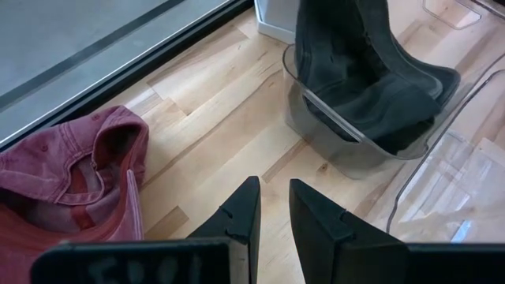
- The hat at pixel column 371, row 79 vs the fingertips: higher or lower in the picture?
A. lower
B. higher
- B
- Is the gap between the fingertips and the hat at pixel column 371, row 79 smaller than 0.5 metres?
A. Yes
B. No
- A
